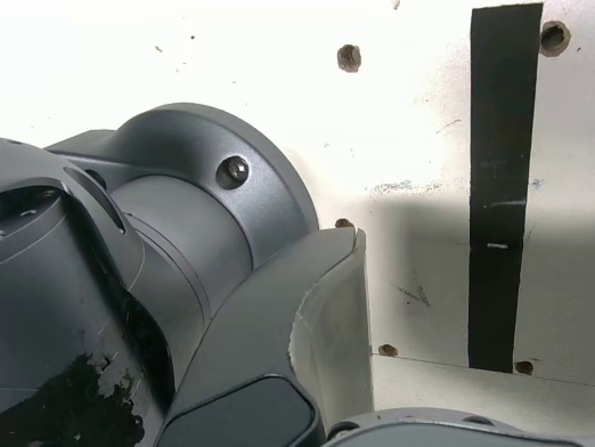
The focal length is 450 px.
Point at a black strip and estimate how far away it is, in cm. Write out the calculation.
Position in the image: (499, 171)
Endpoints: (470, 184), (527, 188)
Apparent size = sqrt((527 - 470)^2 + (188 - 184)^2) = 57 px
Actual size: about 2.0 cm
Depth = focal length * actual size / apparent size = 450 * 2.0 / 57 = 15.8 cm
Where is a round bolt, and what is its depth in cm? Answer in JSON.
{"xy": [233, 171], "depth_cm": 17.2}
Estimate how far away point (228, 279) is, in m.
0.169
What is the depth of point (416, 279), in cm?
19.3
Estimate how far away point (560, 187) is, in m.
0.153
